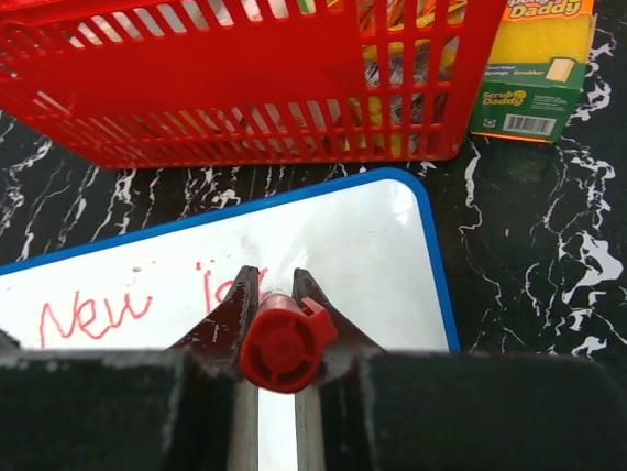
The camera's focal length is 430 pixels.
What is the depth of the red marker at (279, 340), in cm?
7.8
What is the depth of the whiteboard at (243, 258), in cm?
25.4
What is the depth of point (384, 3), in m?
0.220
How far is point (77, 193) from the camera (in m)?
0.498
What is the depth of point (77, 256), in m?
0.260
